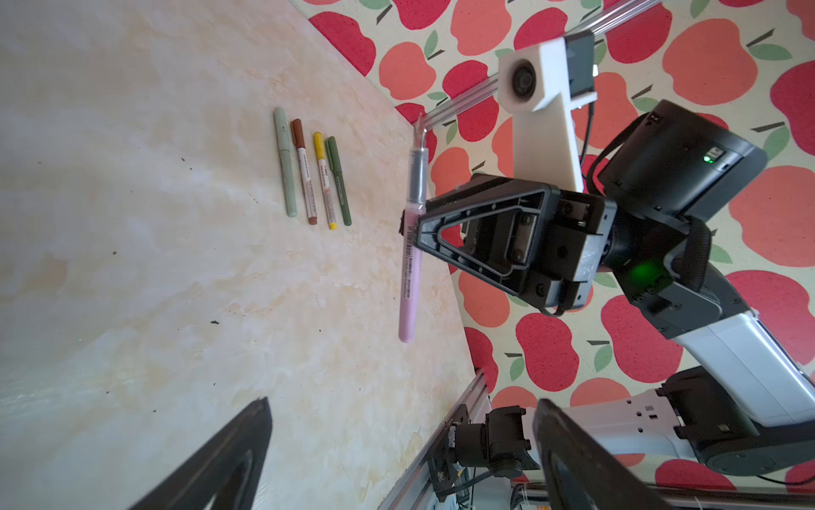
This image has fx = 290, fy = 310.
Q1. which one's closer to the fingertips, the pink pen at 417,167 or the yellow-capped pen at 318,135?
A1. pink pen

Q2. Hey, the place where the pink pen at 417,167 is: how would the dark green pen at 335,163 have to move to get there, in the camera's left/right, up/down and forward/back? Give it in inches. Roughly is fine.
A2. 4 right, then 3 down, then 12 back

